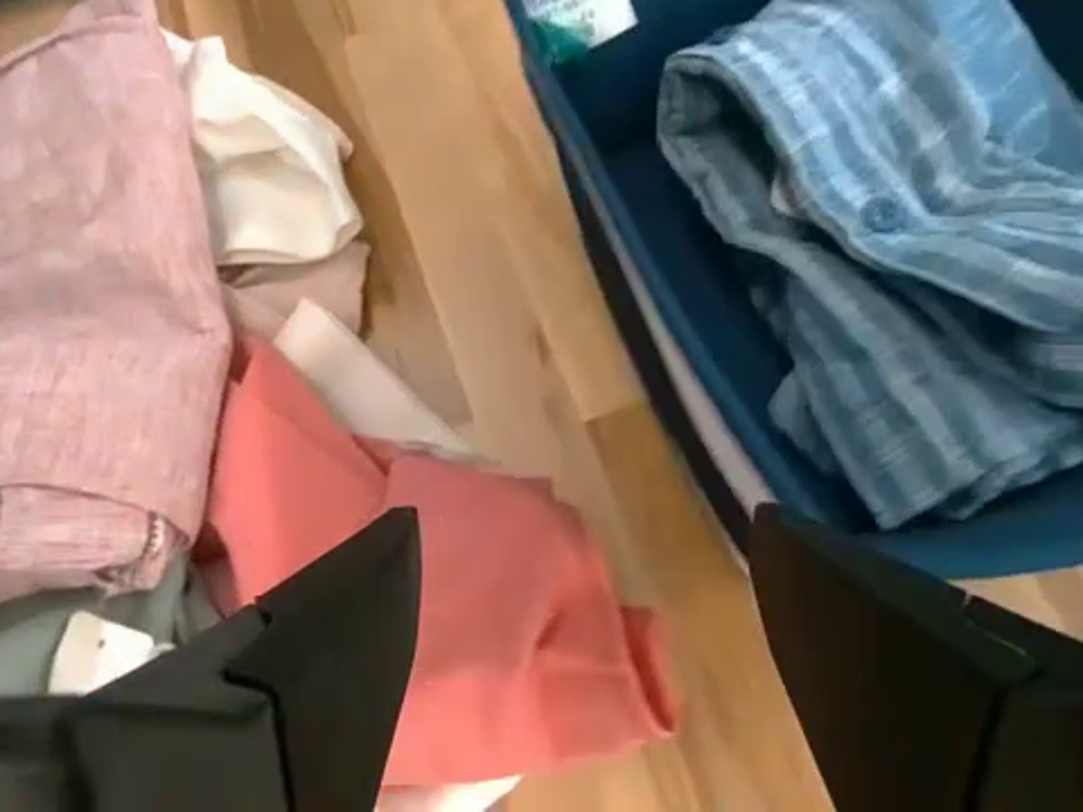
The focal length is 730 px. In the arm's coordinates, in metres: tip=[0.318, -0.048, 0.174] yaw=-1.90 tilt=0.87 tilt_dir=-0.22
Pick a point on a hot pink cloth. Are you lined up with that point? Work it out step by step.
Hot pink cloth: at (468, 610)
Spot straight below the gripper: (619, 672)
Error right in the image: about -0.047 m
Error up in the image: about 0.019 m
Image right, in the arm's axes = (cos(yaw), sin(yaw)) = (cos(-1.90), sin(-1.90)) = (-0.323, -0.946)
Image up, in the arm's axes = (-sin(yaw), cos(yaw)) = (0.946, -0.323)
Move = error right * image right + error up * image up = -0.047 * (-0.323, -0.946) + 0.019 * (0.946, -0.323) = (0.033, 0.038) m
Target = tip + move = (0.318, -0.048) + (0.033, 0.038) = (0.351, -0.010) m
Length of the move = sqrt(0.033^2 + 0.038^2) = 0.050 m
Lined up (within 0.02 m)? 0.050 >= 0.02, so no
